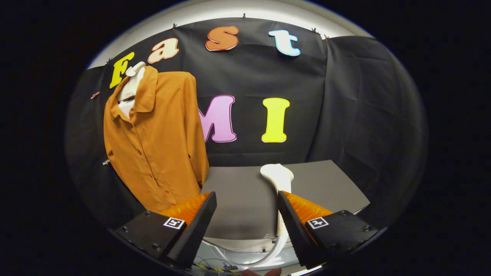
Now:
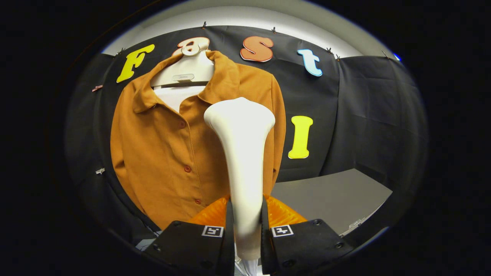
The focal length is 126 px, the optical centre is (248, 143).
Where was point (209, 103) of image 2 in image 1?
[138, 111]
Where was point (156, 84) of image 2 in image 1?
[120, 99]
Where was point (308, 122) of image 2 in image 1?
[284, 105]
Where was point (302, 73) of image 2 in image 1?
[274, 54]
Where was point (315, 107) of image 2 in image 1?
[295, 88]
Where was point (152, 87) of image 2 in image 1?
[118, 102]
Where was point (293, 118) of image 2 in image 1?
[265, 100]
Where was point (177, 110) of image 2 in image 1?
[128, 117]
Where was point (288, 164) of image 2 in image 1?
[266, 147]
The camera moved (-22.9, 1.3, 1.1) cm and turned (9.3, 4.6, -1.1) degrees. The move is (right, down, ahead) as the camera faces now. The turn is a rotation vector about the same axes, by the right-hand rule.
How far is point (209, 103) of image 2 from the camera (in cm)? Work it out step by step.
Same point in image 1: (138, 111)
Lens distortion: too large to triangulate
Estimated depth ≈ 19.3 cm
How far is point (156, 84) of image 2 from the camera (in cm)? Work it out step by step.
Same point in image 1: (120, 99)
Lens distortion: too large to triangulate
Estimated depth ≈ 18.3 cm
